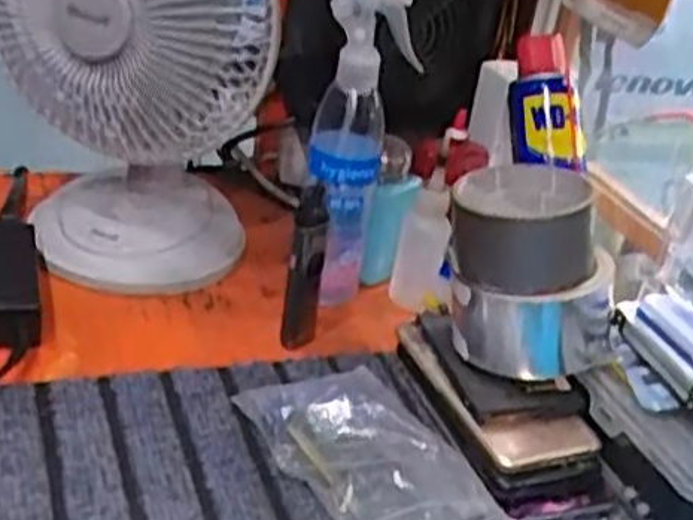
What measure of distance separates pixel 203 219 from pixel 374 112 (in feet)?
0.569

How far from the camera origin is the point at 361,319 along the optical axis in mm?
691

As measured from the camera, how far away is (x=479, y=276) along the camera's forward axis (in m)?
0.549

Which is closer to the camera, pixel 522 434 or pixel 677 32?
pixel 522 434

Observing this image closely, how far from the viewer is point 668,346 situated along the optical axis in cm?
55.3

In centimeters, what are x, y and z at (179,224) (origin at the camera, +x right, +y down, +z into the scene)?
(-12.8, -2.8, 75.2)

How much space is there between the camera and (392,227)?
73.4 centimetres

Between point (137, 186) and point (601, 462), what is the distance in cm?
42.3

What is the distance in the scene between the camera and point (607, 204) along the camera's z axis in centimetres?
71.3

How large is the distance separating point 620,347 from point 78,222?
15.99 inches

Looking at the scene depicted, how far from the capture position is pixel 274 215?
0.876 meters

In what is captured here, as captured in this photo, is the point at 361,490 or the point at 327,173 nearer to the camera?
the point at 361,490

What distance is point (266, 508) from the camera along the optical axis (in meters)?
0.508

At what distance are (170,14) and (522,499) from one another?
0.400 metres

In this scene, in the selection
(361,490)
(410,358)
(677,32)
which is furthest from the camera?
(677,32)

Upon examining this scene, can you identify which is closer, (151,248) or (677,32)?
(151,248)

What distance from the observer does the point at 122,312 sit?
0.685 metres

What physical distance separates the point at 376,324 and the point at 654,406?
21.8 centimetres

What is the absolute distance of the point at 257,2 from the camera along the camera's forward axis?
2.153 ft

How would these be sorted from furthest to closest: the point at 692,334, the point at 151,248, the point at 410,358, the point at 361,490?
the point at 151,248 → the point at 410,358 → the point at 692,334 → the point at 361,490

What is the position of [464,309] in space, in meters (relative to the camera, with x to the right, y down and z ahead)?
(0.072, 0.030, 0.591)

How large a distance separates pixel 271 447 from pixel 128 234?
0.845ft

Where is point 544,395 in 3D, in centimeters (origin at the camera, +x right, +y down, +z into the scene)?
(11.6, 8.0, 56.3)
